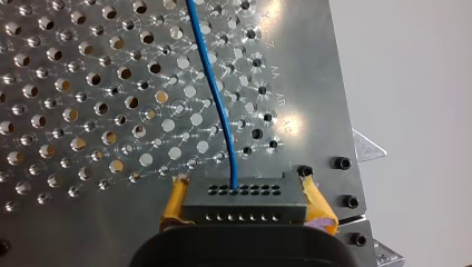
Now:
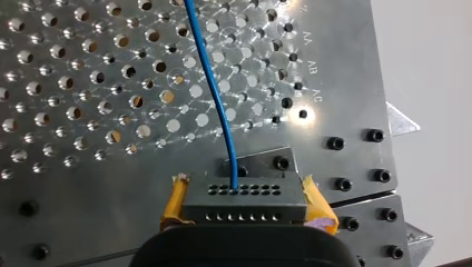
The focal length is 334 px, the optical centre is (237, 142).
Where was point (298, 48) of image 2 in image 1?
[267, 81]
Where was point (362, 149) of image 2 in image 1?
[330, 176]
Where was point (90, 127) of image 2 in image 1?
[63, 163]
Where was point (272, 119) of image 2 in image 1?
[243, 150]
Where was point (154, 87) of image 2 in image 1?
[126, 122]
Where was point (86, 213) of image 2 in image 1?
[60, 248]
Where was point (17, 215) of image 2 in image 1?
out of view
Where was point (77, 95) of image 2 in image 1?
[50, 132]
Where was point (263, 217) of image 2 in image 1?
moved
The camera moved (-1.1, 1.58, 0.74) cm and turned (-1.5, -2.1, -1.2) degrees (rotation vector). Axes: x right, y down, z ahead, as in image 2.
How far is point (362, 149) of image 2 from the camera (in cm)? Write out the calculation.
Same point in image 1: (330, 176)
Lens distortion: small
Corrected for the turn = (330, 176) rotated by (1.5, 2.1, 1.2) degrees = (342, 170)
Disparity in y = 170 - 149 = 21 px
Pixels from centre = 170 - 142 = 28 px
Depth = (focal length · move down - pixels from centre · move ahead) / disparity = (334 · 1.58 - 28 · 0.74) / 21 = (527.72 - 20.72) / 21 = 507 / 21 = 24.1 cm
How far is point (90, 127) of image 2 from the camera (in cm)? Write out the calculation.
Same point in image 1: (63, 163)
Lens distortion: small
Corrected for the turn = (63, 163) rotated by (1.5, 2.1, 1.2) degrees = (78, 150)
Disparity in y = 150 - 127 = 23 px
Pixels from centre = 150 - 142 = 8 px
Depth = (focal length · move down - pixels from centre · move ahead) / disparity = (334 · 1.58 - 8 · 0.74) / 23 = (527.72 - 5.92) / 23 = 521.8 / 23 = 22.7 cm
